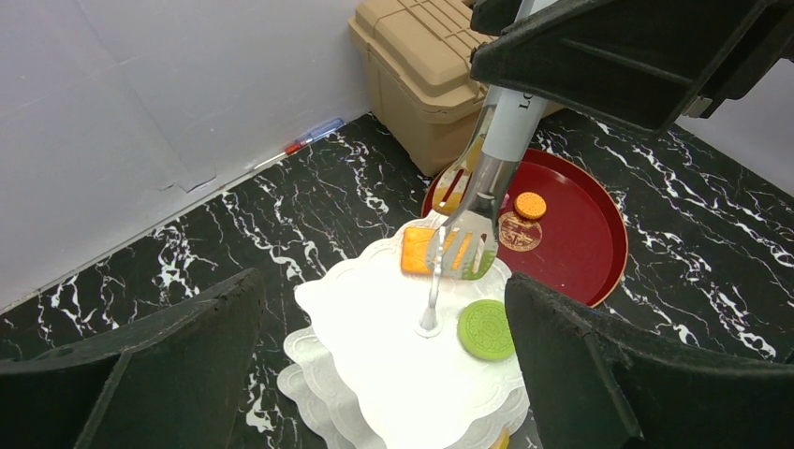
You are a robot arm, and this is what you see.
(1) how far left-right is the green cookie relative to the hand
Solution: Right by 0.071 metres.
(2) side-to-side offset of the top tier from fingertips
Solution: Left by 0.008 metres.
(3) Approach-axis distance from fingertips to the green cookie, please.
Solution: 0.045 metres.
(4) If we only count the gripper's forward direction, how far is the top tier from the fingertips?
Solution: 0.049 metres.
